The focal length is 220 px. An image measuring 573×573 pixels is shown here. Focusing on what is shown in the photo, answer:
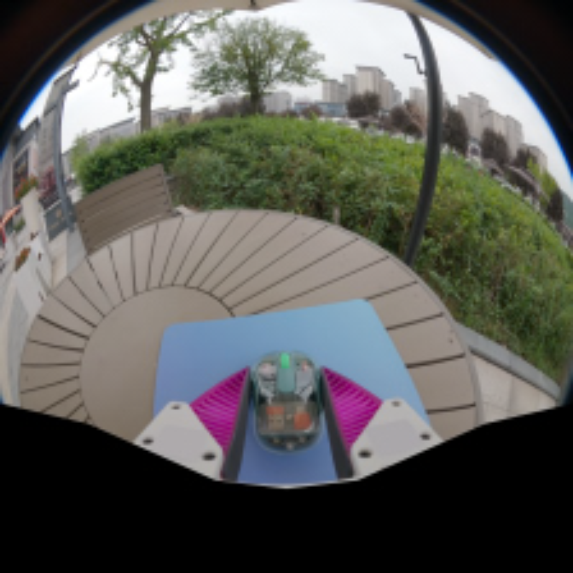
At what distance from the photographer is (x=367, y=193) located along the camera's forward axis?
52.46 inches

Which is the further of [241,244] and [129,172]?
[129,172]

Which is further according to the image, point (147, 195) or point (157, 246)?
point (147, 195)

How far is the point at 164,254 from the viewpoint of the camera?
1.227ft

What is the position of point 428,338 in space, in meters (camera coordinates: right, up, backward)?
(0.175, -0.066, -0.231)

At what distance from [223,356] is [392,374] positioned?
0.18 metres

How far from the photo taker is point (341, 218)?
1.54m

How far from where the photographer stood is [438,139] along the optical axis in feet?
1.34

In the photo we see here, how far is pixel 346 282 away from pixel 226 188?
2.21 m

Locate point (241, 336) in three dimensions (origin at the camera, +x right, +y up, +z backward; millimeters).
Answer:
(-50, -56, -240)

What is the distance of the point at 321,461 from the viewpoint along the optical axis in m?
0.14

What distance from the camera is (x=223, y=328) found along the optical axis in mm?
248

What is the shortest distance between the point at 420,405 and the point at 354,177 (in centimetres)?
153.1

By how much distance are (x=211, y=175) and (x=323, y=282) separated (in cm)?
229.0

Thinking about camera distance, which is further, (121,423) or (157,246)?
(157,246)

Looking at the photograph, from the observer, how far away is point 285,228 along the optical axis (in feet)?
1.43

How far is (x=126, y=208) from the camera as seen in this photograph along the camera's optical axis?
75.1 centimetres

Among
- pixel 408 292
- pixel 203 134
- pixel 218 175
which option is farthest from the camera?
pixel 203 134

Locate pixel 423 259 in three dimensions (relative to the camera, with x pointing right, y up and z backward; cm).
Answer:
(85.2, 16.3, -120.5)

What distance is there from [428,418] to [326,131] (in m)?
2.82

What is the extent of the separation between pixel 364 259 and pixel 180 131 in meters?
3.69

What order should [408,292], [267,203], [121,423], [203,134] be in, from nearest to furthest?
[121,423], [408,292], [267,203], [203,134]

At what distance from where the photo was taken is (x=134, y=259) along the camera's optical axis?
36.8 cm
